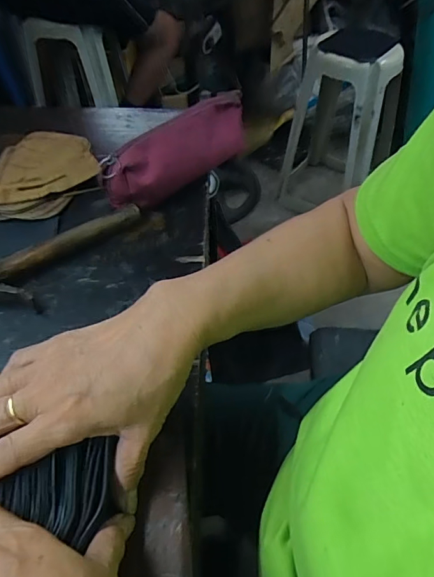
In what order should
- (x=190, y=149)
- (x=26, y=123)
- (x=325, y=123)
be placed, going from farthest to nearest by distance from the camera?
(x=325, y=123)
(x=26, y=123)
(x=190, y=149)

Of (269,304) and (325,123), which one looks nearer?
(269,304)

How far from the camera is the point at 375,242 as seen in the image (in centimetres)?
31.3

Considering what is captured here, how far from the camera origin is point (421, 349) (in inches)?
7.84

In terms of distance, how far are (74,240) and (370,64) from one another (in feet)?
3.562

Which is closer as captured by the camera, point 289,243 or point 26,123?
point 289,243

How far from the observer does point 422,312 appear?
211mm

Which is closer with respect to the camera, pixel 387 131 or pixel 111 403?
pixel 111 403

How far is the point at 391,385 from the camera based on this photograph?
20.9 centimetres

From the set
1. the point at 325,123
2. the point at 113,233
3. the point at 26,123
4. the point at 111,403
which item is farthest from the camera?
the point at 325,123

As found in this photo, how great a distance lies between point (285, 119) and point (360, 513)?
72.34 inches

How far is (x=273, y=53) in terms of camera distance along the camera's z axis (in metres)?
1.703

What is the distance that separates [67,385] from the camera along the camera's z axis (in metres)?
0.254

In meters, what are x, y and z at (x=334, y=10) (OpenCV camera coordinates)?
(0.440, -1.026, 1.602)

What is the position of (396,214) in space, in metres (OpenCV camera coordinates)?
(0.122, -0.050, 0.283)

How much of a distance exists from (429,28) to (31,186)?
53.93 inches

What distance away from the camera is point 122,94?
1979 mm

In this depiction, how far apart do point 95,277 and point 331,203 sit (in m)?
0.250

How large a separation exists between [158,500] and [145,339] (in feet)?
0.382

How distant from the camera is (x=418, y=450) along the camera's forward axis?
18.8 cm

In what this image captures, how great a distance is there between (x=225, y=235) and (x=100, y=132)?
24.8 centimetres

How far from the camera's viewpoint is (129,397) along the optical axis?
0.256 meters

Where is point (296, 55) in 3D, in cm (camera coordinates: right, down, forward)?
(31.9, -91.6, 171.0)
